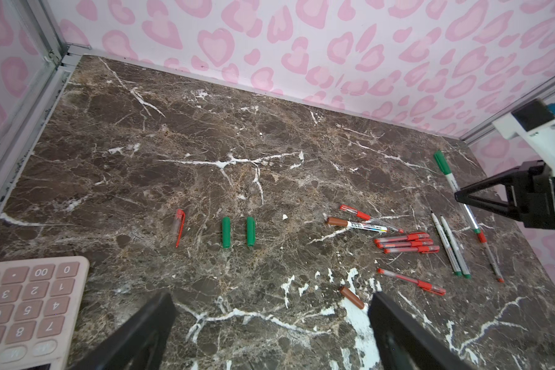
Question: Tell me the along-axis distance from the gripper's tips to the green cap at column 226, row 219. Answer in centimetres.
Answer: ~20.2 cm

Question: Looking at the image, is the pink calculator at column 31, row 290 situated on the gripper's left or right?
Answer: Left

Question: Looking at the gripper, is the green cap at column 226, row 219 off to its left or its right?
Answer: Left

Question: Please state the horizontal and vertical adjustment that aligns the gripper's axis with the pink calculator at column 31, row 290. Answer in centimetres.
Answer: Left: 24.2 cm, then down: 9.9 cm

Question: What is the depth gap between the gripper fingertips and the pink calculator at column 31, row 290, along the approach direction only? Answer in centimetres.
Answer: ~8.6 cm

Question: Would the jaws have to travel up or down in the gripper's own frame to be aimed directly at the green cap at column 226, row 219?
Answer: Down

